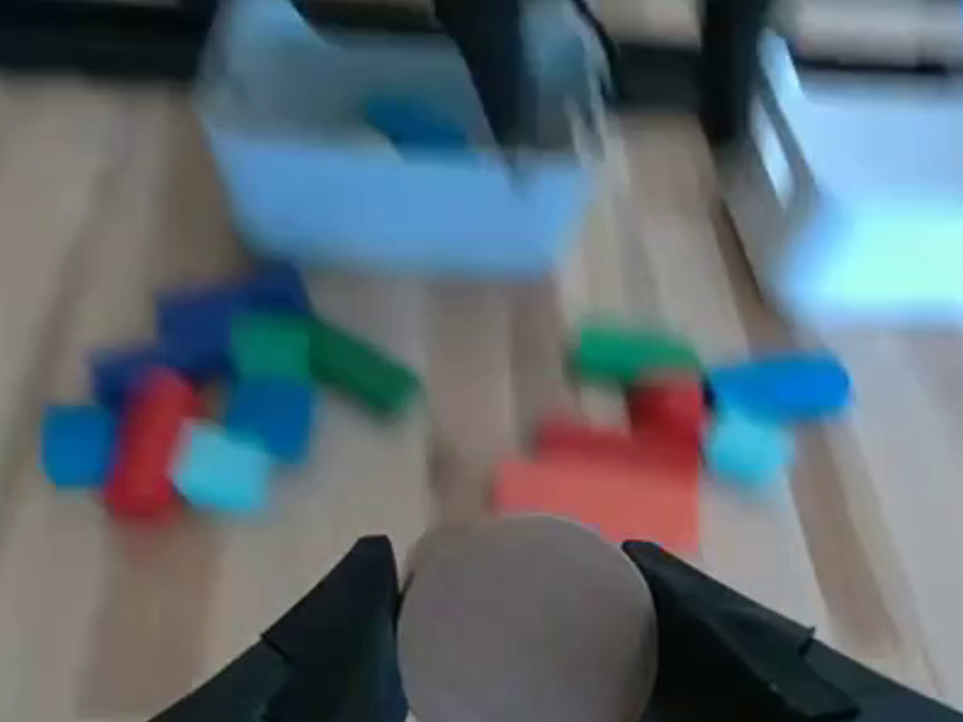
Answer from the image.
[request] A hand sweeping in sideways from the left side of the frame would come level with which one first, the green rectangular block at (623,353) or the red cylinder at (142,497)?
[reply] the red cylinder
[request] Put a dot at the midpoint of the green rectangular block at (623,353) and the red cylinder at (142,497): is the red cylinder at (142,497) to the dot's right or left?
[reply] left
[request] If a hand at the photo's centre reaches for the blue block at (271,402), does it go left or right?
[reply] left
